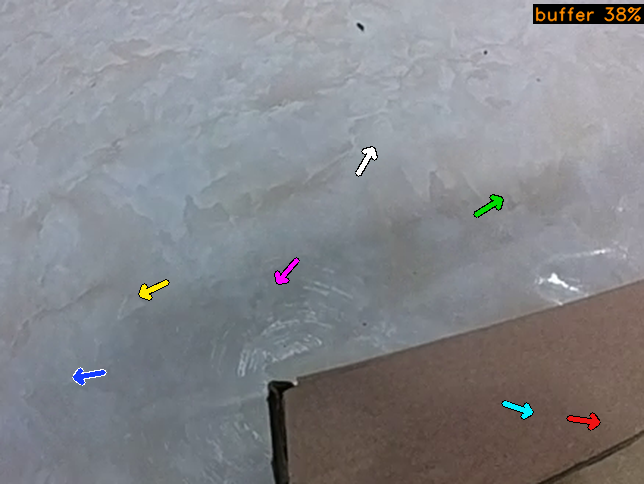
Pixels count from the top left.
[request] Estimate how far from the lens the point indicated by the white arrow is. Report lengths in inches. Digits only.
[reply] 9.1
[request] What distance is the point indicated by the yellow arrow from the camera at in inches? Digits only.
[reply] 8.6
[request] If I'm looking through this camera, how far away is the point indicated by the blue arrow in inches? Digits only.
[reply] 8.2
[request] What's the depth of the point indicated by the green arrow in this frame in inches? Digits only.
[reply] 8.5
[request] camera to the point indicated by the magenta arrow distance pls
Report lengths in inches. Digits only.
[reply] 8.4
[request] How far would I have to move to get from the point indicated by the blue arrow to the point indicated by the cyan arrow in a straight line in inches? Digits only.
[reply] 7.6
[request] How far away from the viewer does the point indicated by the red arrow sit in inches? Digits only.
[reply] 3.2
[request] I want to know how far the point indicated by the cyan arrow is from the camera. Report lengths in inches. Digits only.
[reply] 3.4
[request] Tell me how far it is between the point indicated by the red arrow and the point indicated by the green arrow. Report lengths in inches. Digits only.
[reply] 5.8
